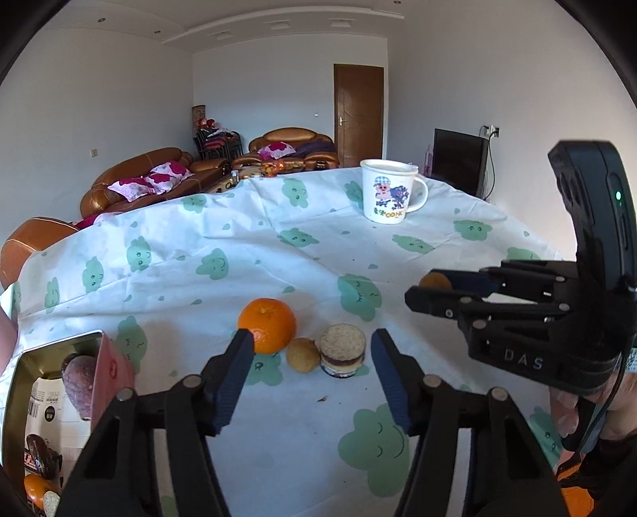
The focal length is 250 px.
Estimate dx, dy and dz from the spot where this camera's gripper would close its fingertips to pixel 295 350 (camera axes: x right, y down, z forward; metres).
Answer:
(-0.011, 0.020, 0.035)

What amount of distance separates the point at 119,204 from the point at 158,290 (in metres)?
2.239

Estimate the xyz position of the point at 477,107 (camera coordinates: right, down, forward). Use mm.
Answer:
(1265, -1252, 1203)

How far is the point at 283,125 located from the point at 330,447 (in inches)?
175.52

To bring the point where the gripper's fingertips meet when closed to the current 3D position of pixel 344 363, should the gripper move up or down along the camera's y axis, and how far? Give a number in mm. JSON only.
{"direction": "down", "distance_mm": 26}

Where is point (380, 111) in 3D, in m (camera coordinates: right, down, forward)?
(1.214, -2.837, 3.479)

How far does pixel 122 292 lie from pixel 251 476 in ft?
0.892

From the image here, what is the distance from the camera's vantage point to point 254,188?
0.385 m

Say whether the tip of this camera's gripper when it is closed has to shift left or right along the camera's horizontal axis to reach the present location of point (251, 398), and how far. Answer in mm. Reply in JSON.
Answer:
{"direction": "left", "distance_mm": 42}

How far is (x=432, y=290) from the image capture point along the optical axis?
0.467 ft

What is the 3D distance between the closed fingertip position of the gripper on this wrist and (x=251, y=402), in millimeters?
73

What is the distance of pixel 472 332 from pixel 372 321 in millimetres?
120

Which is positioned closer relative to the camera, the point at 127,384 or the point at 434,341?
the point at 127,384

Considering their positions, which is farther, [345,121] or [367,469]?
[345,121]

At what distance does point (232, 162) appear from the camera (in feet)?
11.341

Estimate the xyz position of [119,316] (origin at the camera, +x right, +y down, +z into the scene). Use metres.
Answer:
(-0.215, 0.049, 0.206)

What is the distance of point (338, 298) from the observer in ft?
0.773

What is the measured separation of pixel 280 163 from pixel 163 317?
211.0 cm

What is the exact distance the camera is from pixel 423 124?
2277 mm

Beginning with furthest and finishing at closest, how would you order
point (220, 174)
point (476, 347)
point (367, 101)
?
point (367, 101) > point (220, 174) > point (476, 347)

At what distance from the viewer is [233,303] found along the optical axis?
0.236 m

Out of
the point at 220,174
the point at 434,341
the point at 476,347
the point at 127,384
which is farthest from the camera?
the point at 220,174

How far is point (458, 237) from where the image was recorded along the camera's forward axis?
1.087 feet

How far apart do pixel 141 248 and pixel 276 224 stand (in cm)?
22.2

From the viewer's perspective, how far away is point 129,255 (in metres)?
0.293

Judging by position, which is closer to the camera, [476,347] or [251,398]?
[476,347]

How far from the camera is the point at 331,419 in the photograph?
0.140m
